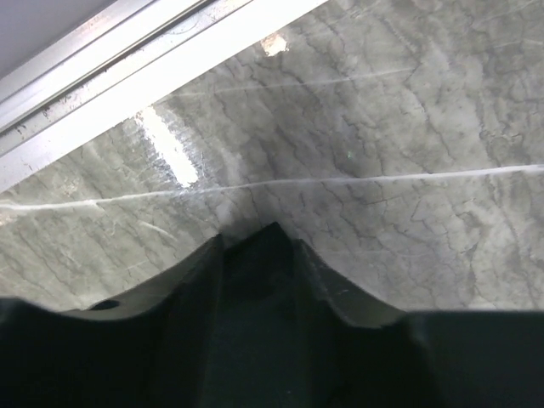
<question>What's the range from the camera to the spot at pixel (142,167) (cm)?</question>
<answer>About 14 centimetres.</answer>
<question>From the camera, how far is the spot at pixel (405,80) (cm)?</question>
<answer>About 13 centimetres.</answer>
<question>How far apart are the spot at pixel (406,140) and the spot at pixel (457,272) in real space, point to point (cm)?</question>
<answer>About 7 centimetres.</answer>
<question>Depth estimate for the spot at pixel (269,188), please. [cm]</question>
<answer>About 14 centimetres.</answer>
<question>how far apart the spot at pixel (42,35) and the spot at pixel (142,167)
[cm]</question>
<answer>About 7 centimetres.</answer>
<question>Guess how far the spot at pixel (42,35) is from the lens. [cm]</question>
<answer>About 14 centimetres.</answer>
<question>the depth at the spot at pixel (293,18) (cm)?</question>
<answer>About 12 centimetres.</answer>
